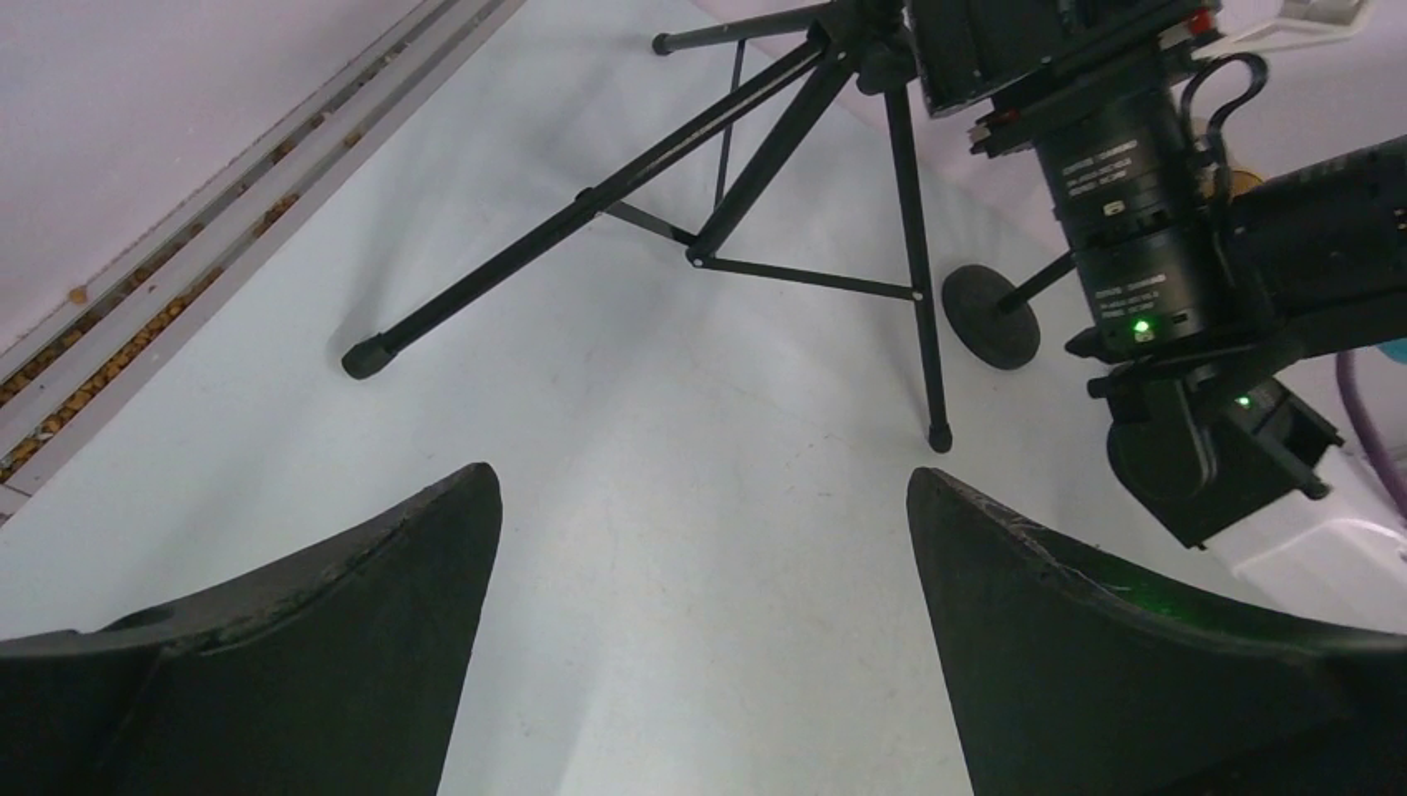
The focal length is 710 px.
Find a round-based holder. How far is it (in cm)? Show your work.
Position in the image: (999, 335)
Endpoints: (956, 270), (1025, 363)
Apparent size = √((1025 - 956)² + (363 - 270)²) = 116 px
Physical size ≈ 11.0 cm
Depth = focal length · physical size / apparent size = 710 · 11.0 / 116 = 67.3 cm
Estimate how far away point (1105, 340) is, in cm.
33.3
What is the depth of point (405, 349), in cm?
41.4
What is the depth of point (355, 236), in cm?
43.2
